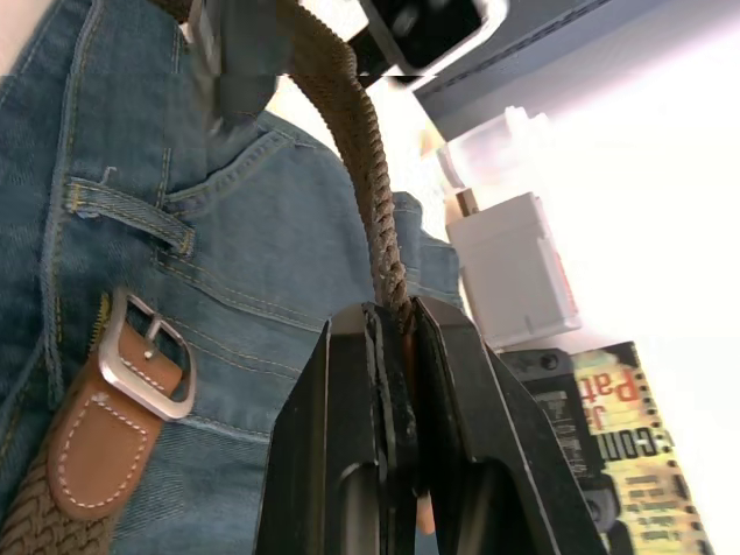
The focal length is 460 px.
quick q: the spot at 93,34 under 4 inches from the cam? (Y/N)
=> N
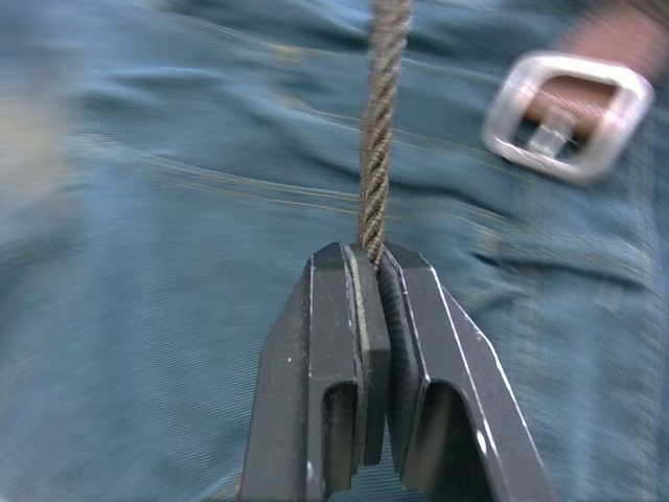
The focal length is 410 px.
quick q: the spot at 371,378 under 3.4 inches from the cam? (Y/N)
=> Y
